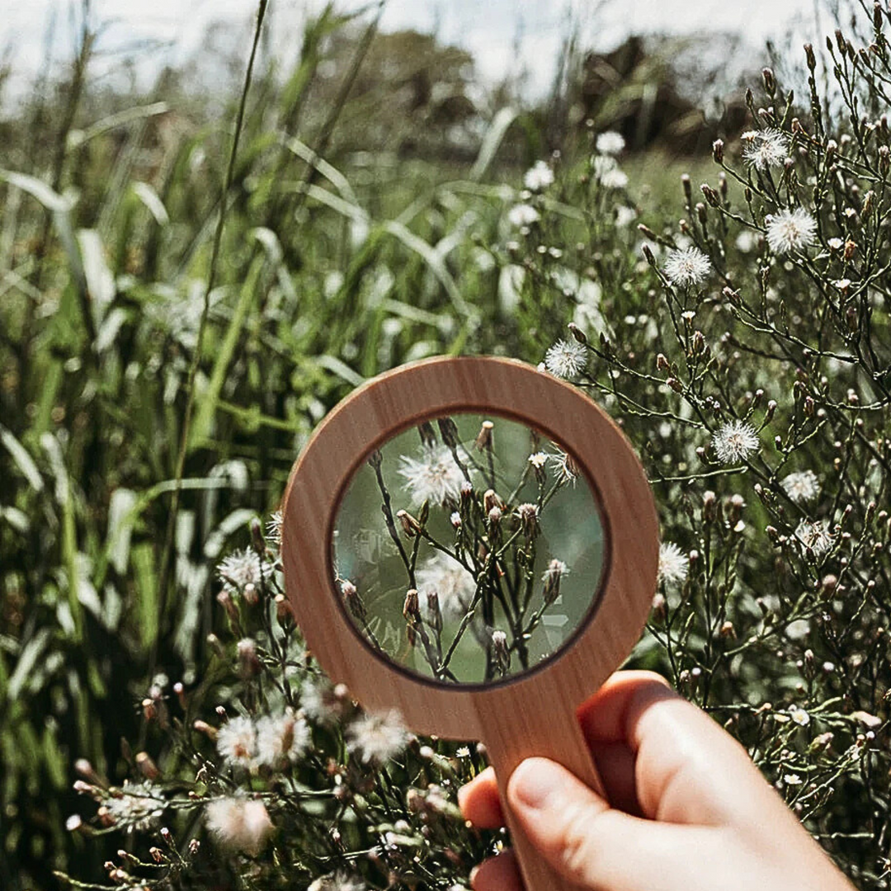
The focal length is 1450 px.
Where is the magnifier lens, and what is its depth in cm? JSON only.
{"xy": [468, 549], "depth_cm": 39.7}
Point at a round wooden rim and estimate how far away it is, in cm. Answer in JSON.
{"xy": [498, 400], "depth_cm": 36.1}
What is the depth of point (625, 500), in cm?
36.0
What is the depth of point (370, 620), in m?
0.373
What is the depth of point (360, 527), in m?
0.376
